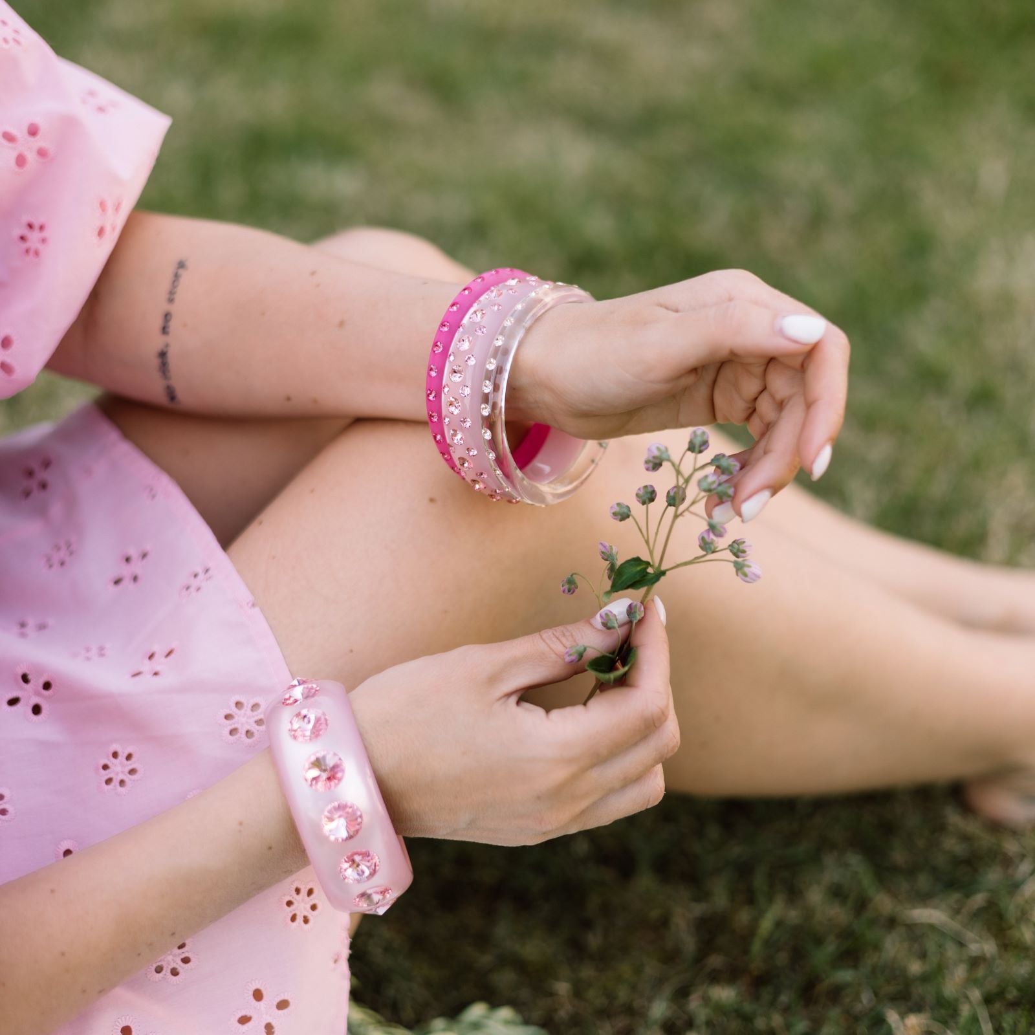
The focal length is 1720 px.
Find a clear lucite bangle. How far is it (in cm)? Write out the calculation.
Position in the image: (541, 444)
Endpoints: (524, 299), (543, 504)
Size in pixels = sqrt((543 - 524)^2 + (504 - 299)^2) = 206 px
Real size: about 7.2 cm
Depth = focal length * real size / size in pixels = 1720 * 7.2 / 206 = 60.1 cm
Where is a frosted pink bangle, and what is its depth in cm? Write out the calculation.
Position in the image: (336, 797)
Endpoints: (293, 681), (378, 913)
Size in pixels = sqrt((378 - 293)^2 + (913 - 681)^2) = 247 px
Real size: about 7.7 cm
Depth = focal length * real size / size in pixels = 1720 * 7.7 / 247 = 53.6 cm
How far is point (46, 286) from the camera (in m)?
0.627
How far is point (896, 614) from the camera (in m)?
0.708
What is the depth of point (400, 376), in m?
0.627
